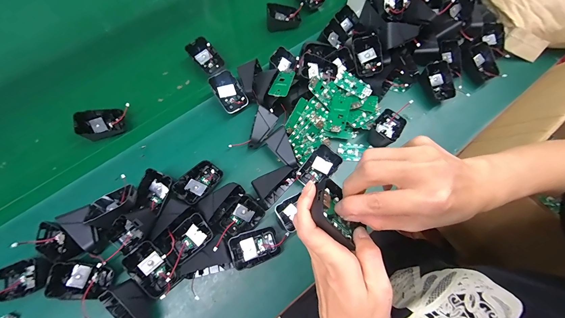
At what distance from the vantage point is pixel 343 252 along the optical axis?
20.4 cm

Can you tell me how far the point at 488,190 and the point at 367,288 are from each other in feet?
0.435

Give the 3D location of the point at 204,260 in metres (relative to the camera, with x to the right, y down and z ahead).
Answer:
(-0.104, 0.136, 0.338)

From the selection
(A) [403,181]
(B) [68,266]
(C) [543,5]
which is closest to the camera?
(A) [403,181]

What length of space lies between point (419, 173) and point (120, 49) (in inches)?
24.93

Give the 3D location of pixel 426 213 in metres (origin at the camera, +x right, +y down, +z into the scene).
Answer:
(0.103, 0.039, 0.180)

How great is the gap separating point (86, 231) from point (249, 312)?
24.8cm

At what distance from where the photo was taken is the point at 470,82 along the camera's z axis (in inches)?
19.01

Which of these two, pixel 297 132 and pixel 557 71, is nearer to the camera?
pixel 297 132

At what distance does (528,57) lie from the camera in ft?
1.680

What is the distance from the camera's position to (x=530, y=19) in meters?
0.491

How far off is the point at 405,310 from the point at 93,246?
0.396 m

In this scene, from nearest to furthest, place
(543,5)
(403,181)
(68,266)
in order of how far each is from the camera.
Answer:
(403,181) < (68,266) < (543,5)

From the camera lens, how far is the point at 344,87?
0.440 meters

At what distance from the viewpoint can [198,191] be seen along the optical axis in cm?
38.2

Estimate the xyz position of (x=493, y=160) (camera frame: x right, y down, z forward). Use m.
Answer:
(0.195, 0.001, 0.233)

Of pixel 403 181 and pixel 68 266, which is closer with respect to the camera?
pixel 403 181

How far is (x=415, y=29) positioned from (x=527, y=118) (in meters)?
0.241

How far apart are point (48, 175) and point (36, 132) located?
0.095 metres

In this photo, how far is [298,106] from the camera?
1.388ft

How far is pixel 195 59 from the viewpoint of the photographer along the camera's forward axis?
0.473 metres

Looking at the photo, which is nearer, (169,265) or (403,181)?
(403,181)

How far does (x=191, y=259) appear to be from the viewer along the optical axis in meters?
0.336
